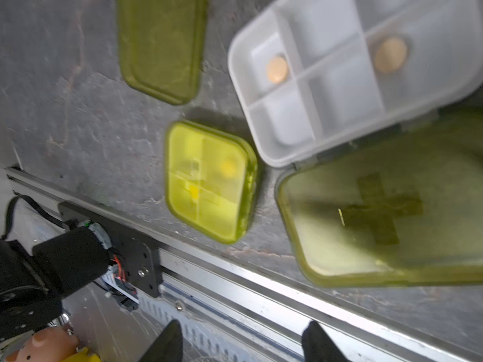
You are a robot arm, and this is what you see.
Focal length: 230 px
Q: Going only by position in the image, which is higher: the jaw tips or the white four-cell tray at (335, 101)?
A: the white four-cell tray at (335, 101)
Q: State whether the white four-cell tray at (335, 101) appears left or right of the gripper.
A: right
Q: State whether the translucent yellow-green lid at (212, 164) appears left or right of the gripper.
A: left
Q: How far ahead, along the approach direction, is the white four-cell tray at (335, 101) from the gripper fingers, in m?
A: 0.055 m
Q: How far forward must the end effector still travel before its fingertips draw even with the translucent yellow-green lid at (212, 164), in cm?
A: 7.4 cm
